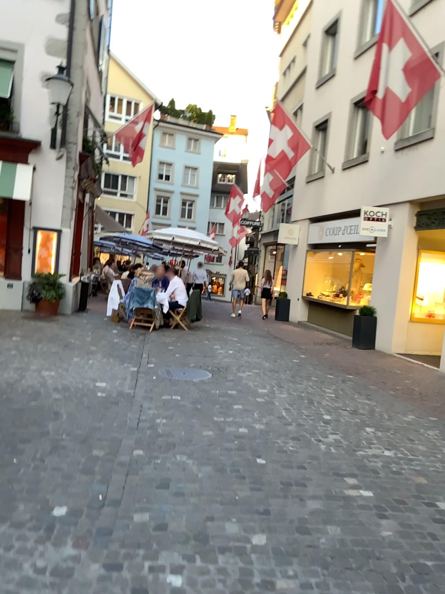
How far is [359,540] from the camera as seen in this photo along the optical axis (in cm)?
268

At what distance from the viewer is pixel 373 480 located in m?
3.50

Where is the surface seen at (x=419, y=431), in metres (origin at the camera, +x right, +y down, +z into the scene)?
(1.92, 1.37, 4.76)

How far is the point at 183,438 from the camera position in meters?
4.08

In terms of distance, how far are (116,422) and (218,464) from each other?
1134 mm

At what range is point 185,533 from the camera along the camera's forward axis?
2623 mm

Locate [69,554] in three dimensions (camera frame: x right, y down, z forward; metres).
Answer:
(-0.72, 1.25, 2.33)

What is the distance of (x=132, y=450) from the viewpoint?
373cm

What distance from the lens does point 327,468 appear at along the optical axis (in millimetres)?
3652

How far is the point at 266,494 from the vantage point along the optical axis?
316cm

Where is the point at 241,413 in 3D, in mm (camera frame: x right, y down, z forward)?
(193, 1218, 4887)

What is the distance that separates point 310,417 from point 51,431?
247cm

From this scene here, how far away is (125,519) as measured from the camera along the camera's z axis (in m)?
2.72

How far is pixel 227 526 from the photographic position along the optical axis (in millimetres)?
2725

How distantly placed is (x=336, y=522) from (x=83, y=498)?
1488mm
